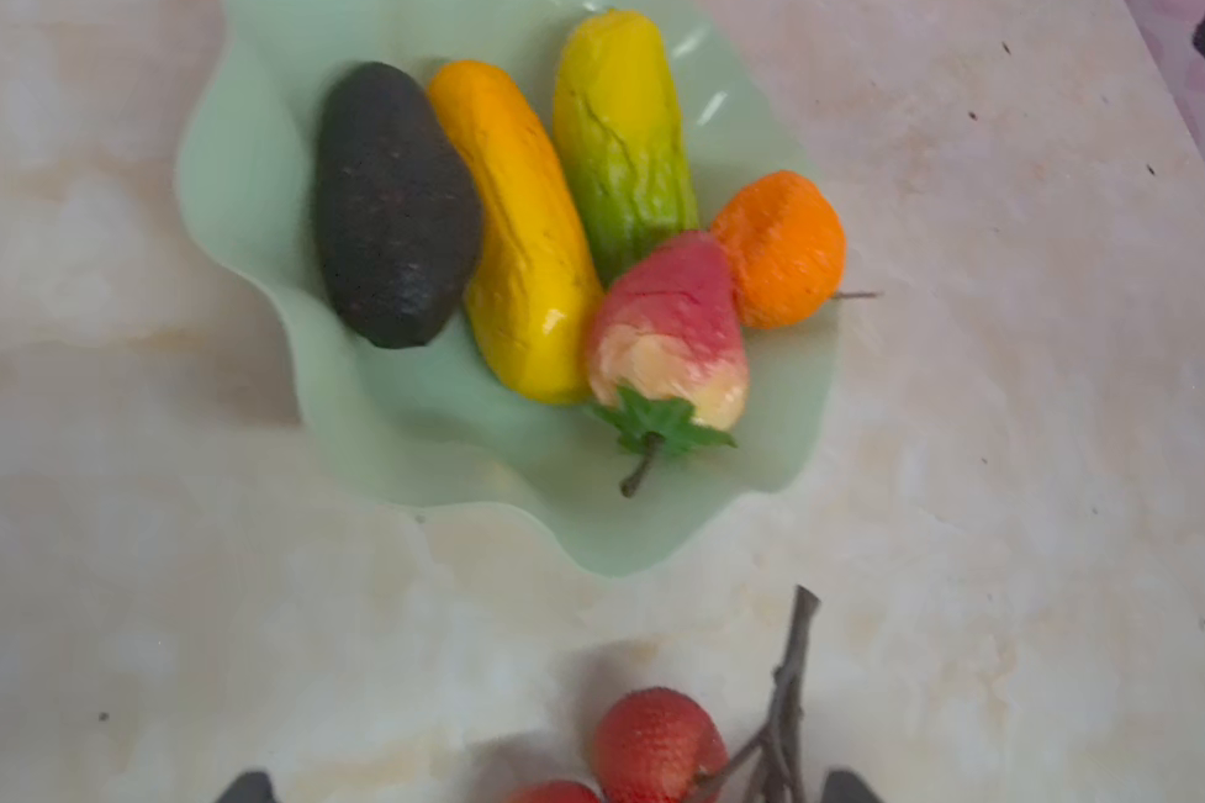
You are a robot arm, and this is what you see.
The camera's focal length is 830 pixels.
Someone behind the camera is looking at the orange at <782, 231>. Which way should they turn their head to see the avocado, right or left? left
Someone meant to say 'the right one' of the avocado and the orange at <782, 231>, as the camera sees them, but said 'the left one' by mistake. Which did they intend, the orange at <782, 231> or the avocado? the orange
